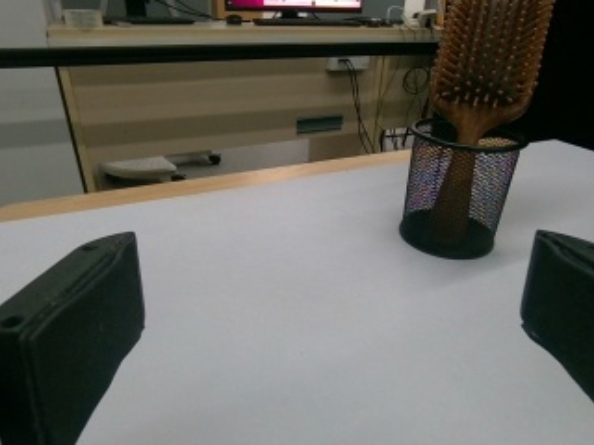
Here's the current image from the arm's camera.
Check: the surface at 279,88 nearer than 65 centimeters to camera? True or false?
False

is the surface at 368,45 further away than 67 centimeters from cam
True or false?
True

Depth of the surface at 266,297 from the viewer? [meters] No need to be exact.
0.29 meters

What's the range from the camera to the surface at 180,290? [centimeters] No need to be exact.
29 centimeters

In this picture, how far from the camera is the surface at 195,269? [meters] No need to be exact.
0.31 meters

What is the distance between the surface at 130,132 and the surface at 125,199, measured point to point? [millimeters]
1004 millimeters

